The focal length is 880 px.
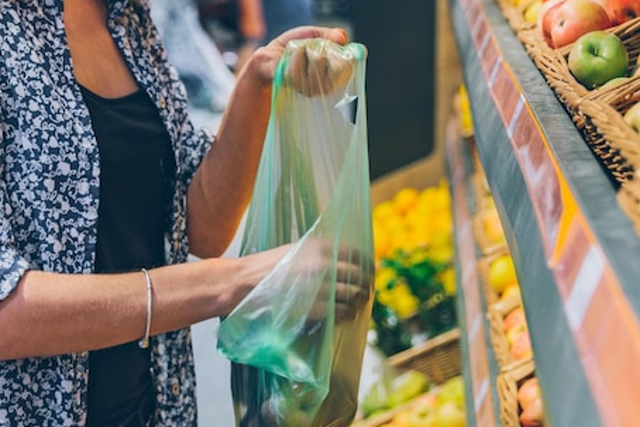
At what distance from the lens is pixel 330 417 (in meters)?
1.46

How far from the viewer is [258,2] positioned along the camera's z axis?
6.54 metres

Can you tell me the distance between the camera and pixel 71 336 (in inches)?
45.6

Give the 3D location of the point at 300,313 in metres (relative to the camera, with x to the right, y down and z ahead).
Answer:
(-0.03, 0.15, 1.31)

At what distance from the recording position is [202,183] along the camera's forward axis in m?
1.62

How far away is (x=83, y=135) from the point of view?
1274mm

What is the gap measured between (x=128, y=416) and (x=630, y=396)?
1105 millimetres

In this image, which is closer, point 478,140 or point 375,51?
point 478,140

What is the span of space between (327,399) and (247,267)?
0.94 ft

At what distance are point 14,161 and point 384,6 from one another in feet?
10.1

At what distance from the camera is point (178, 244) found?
1.58m

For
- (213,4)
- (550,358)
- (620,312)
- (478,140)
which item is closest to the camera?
(620,312)

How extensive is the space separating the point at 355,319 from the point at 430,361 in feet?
4.49

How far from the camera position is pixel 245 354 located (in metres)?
1.33

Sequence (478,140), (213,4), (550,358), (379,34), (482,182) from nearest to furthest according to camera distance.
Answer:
(550,358) < (478,140) < (482,182) < (379,34) < (213,4)

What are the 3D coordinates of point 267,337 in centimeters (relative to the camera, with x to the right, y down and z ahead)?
(-8, 18, 131)

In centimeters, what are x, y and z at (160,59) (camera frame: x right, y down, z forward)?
(-29, -28, 161)

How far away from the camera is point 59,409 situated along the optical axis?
1.31 m

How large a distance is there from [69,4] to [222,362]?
2.40m

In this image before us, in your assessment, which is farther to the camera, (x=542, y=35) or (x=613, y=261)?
(x=542, y=35)

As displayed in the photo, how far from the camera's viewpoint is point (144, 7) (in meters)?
1.63

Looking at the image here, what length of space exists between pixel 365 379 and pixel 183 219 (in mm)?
1488
